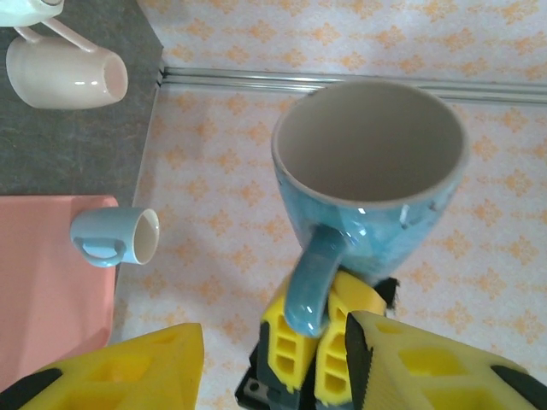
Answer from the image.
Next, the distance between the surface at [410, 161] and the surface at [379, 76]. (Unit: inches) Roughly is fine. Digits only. 26
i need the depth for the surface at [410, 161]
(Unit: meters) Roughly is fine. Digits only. 0.17
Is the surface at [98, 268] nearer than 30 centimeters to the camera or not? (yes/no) No
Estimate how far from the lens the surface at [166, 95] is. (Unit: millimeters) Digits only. 810
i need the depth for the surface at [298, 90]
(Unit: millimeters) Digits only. 770
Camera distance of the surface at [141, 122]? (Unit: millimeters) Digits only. 662
